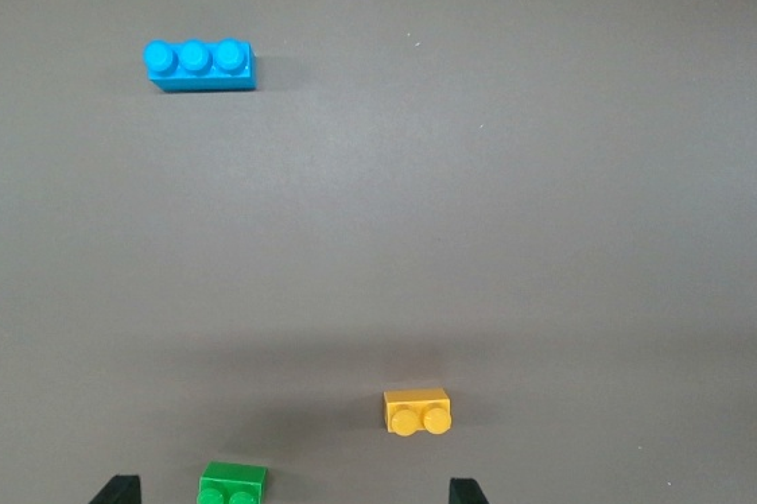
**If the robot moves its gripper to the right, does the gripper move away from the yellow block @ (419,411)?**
nope

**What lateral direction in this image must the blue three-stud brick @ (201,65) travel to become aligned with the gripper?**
right

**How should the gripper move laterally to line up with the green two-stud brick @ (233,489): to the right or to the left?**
left

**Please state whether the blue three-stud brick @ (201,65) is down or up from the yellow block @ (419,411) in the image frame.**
up

